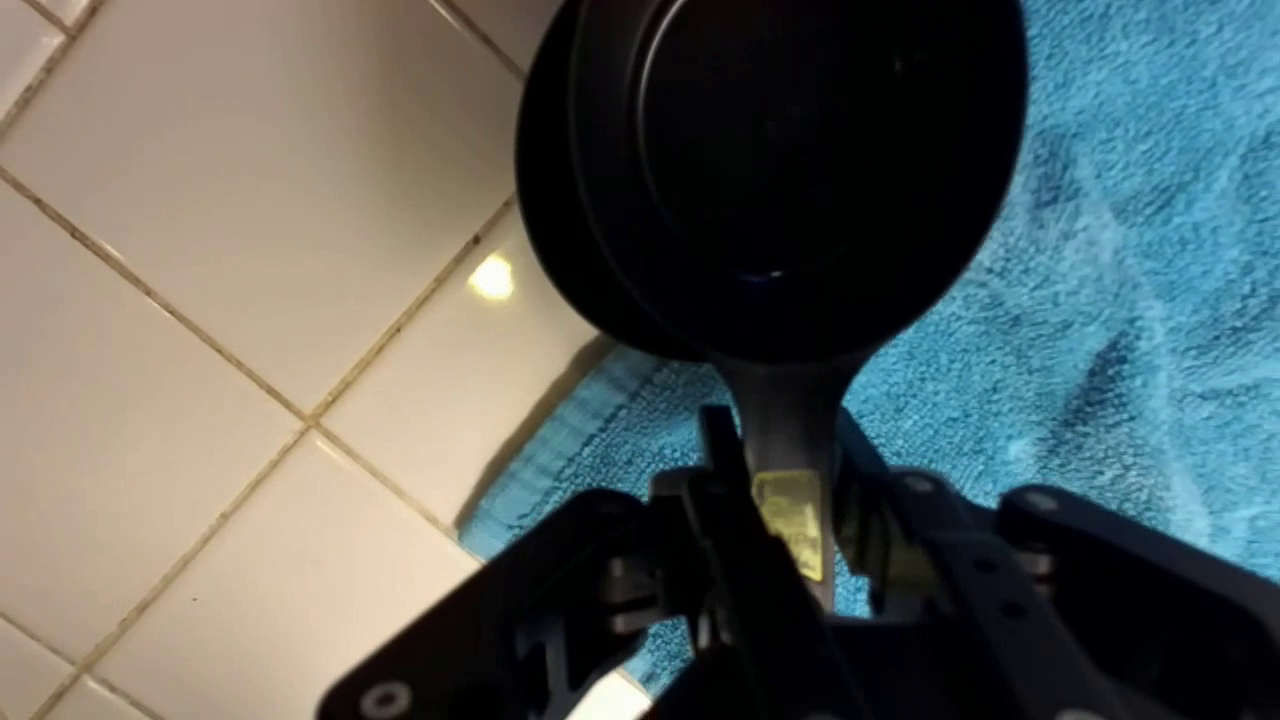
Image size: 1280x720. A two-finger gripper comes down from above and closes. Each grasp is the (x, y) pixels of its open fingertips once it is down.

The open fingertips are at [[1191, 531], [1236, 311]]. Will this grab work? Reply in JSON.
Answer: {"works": false, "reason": "misses"}

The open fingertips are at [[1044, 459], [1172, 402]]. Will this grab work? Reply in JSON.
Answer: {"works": true}

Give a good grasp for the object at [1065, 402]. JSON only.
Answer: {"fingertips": [[1098, 528], [1149, 307]]}

